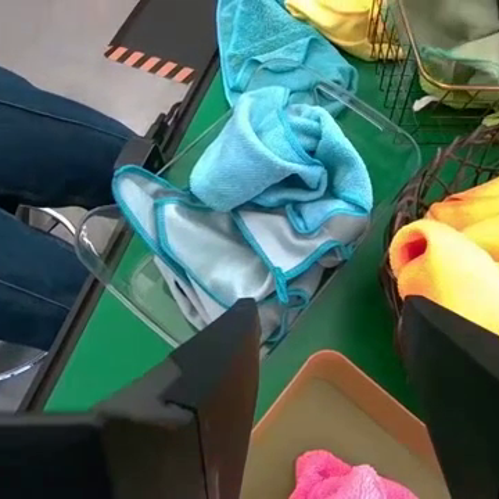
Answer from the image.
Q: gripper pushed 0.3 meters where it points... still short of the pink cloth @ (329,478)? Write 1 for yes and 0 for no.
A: 0
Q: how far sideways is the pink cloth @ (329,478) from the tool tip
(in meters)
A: right: 0.023 meters
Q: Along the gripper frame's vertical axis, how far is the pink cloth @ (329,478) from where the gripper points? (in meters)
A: down: 0.234 meters
